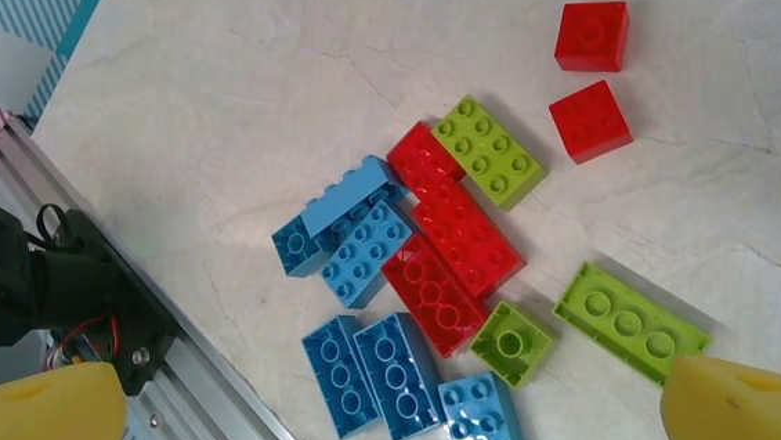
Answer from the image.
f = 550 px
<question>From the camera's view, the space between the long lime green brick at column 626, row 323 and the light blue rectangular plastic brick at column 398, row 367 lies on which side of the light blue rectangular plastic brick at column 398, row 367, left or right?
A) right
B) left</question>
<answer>A) right</answer>
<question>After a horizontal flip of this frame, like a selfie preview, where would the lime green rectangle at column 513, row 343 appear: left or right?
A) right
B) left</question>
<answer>B) left</answer>
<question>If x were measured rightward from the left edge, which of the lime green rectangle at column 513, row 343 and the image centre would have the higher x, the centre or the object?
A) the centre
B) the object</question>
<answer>B) the object</answer>
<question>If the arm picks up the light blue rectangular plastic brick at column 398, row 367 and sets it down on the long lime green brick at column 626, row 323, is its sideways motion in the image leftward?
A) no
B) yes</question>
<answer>A) no</answer>
